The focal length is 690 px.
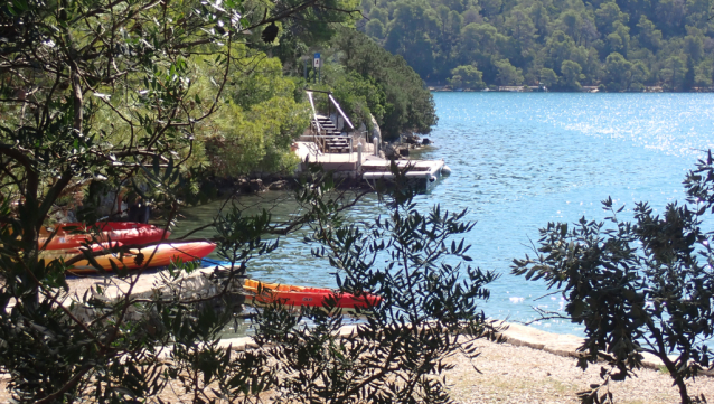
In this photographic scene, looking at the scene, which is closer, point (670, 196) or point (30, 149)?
point (30, 149)

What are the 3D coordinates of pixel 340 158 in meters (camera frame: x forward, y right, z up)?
(26.31, -0.62, 1.66)

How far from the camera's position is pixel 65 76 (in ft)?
7.89

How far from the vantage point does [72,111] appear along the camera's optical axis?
7.28 feet

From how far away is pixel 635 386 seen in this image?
5.88m

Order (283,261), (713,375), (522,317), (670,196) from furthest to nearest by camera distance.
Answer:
(670,196), (283,261), (522,317), (713,375)

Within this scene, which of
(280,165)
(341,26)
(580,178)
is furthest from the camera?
(341,26)

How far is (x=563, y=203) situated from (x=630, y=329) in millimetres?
22454

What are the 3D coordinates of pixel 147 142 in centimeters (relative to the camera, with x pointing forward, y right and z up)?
(239, -72, 20)

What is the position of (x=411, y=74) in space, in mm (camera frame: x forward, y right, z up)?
(49750, 3900, 9166)

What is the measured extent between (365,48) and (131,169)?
42820 millimetres

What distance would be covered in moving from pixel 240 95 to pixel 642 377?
58.0ft

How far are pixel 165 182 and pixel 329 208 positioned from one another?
0.70 m

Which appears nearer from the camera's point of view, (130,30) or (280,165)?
(130,30)

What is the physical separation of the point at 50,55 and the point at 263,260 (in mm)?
12982

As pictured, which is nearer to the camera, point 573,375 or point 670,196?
point 573,375

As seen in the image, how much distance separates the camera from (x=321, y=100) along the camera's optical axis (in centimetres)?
3447

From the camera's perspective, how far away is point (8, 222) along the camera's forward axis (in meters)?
1.63

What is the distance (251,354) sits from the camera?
7.38 feet

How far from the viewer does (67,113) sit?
7.01ft

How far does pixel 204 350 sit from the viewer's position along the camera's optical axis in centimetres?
194

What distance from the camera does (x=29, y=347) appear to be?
1.77 m

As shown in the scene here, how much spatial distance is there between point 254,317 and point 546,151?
4242 centimetres
